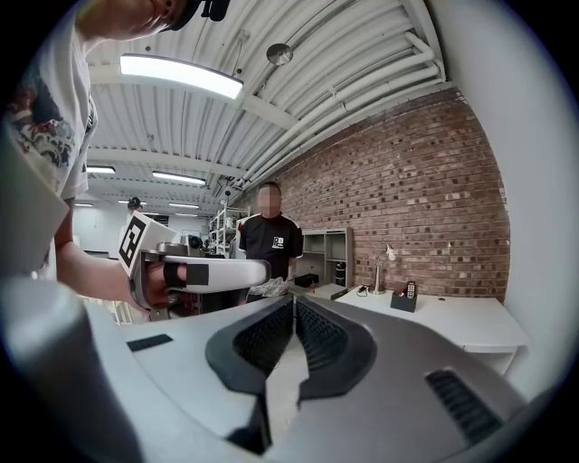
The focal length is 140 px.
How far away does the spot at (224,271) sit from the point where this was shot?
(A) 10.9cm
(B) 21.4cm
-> A
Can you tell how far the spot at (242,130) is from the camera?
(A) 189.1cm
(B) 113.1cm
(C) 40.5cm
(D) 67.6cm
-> A
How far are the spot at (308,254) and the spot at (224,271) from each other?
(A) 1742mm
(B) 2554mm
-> A
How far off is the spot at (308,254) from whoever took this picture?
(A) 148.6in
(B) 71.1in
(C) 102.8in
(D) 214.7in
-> B
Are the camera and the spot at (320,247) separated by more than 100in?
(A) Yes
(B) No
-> B
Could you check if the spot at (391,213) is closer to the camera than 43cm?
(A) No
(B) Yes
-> A
